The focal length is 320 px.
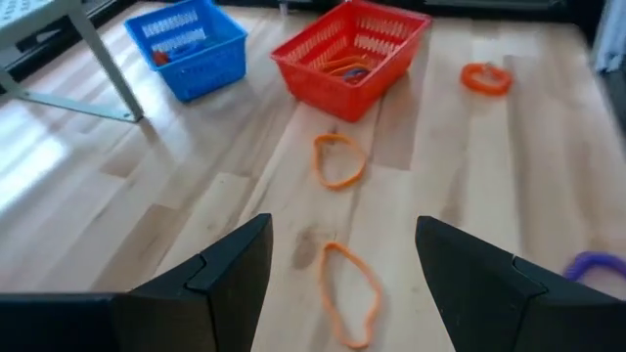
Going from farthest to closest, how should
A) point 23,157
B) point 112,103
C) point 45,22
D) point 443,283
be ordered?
point 112,103 → point 23,157 → point 45,22 → point 443,283

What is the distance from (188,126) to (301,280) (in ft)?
0.732

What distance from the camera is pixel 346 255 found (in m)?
0.241

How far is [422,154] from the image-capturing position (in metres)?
0.300

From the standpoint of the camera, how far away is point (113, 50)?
48.2 centimetres

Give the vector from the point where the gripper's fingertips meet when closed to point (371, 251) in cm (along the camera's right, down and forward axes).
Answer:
(3.3, 3.7, 13.2)

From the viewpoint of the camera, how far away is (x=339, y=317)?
8.42 inches

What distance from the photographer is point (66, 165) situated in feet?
1.084

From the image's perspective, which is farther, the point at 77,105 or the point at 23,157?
the point at 77,105

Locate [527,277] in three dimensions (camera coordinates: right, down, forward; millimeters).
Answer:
(43, 20, 64)

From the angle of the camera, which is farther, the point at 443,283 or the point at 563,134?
the point at 563,134

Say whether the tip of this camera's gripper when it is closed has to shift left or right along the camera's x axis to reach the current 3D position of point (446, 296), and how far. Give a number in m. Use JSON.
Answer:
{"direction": "right", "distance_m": 0.026}

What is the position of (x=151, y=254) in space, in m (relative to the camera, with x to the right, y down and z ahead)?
(-0.133, 0.062, 0.256)

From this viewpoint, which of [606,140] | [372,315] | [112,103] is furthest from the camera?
[112,103]

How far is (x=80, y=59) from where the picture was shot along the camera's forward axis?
0.473 m

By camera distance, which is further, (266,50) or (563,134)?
(266,50)

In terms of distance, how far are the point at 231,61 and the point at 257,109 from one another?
0.227ft

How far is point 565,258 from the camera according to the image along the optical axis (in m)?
0.225

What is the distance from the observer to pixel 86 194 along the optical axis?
30.3 centimetres

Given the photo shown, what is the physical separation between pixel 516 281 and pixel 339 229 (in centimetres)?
19.6

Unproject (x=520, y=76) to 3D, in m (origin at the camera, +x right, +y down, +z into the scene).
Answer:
(0.237, -0.117, 0.362)

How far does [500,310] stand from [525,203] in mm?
234

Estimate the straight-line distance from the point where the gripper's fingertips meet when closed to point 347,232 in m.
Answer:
0.147

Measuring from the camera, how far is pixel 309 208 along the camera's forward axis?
271 mm

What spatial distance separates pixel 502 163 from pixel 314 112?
0.192 m

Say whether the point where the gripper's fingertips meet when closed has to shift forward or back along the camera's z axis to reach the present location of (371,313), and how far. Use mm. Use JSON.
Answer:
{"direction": "forward", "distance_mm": 104}

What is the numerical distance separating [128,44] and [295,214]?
42.9cm
